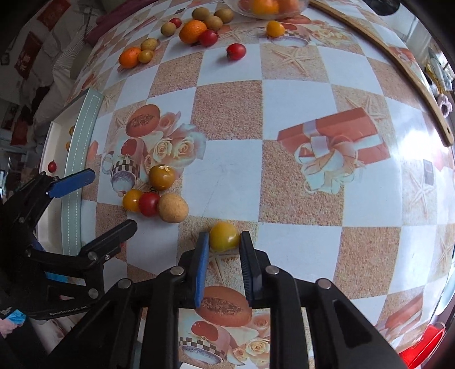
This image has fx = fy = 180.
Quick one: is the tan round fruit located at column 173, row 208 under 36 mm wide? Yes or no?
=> yes
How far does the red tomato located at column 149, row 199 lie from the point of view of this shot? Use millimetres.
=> 138 mm
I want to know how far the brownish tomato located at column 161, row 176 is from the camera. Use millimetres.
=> 133 mm
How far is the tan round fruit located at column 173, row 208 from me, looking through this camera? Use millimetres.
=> 129 mm
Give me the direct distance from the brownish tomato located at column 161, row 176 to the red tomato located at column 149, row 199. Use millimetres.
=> 23 mm
